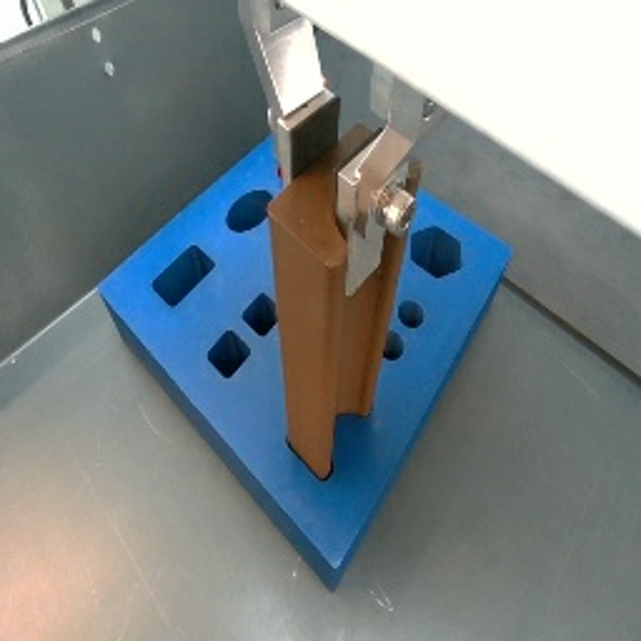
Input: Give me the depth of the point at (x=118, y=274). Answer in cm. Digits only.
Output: 30.5
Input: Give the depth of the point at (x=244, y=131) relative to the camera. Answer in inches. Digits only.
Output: 16.8
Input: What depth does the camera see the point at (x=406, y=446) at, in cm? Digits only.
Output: 24.1
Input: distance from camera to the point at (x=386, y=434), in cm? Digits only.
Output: 24.3
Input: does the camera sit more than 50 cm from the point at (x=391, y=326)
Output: No.
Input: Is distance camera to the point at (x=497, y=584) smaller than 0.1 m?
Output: No.
